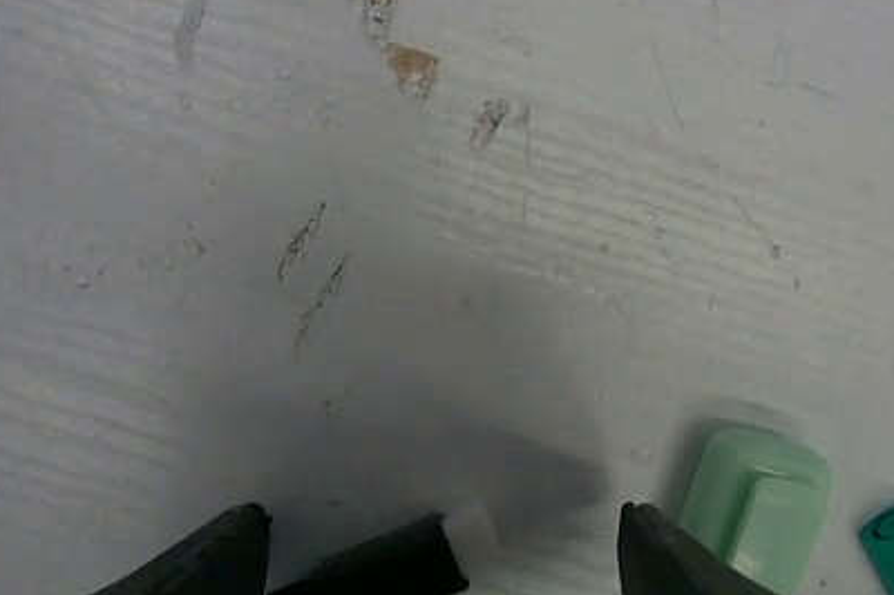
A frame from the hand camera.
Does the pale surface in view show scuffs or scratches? Yes, it does
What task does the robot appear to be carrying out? Apparently picking up small objects
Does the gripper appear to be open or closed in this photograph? Open
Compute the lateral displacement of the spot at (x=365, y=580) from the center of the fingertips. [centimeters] 1.5 cm left, approximately.
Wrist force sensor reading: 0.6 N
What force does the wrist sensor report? 0.6 N
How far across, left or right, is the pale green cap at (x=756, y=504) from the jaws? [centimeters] Probably 5.2 cm right.
